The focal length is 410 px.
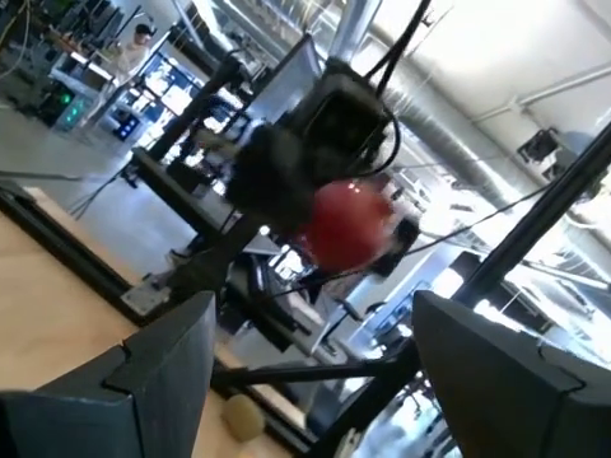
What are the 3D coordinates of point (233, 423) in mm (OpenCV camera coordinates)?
(-113, 302, 627)

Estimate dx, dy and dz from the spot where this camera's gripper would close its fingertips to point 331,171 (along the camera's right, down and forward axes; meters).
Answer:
(0.017, -0.062, 0.194)

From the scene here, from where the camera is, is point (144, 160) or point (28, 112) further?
point (28, 112)

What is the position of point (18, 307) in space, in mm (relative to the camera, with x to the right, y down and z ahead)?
(-363, 99, 490)

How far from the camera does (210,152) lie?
268mm

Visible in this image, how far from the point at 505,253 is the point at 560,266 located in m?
4.786

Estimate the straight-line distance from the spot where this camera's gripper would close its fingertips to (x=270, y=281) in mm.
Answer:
1136

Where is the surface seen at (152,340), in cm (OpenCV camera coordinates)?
(-2.9, 2.1, 7.4)

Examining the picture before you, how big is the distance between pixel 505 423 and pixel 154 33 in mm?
6097

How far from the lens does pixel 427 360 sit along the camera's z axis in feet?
0.326

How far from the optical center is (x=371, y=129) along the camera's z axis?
0.989 feet

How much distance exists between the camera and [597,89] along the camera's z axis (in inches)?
132.45

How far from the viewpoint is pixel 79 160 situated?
4.196 meters

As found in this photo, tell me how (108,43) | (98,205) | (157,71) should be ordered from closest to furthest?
(98,205) < (108,43) < (157,71)

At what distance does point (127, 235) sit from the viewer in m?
3.420

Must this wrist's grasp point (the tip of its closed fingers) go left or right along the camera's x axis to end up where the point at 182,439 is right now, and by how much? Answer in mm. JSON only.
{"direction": "left", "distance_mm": 26}

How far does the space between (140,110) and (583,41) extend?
15.762ft

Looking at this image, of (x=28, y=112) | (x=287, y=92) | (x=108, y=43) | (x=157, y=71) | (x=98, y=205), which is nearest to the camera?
(x=287, y=92)

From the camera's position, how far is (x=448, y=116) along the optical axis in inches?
174.93

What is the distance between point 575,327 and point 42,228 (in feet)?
19.299

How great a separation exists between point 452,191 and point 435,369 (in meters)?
5.425

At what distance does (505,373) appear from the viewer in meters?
0.072

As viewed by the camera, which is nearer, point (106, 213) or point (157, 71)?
point (106, 213)

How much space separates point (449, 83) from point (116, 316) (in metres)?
4.405

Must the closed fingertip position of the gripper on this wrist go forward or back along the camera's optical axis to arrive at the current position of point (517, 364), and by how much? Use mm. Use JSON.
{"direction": "back", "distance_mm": 41}

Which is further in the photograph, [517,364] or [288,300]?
[288,300]

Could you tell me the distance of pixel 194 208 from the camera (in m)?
1.140
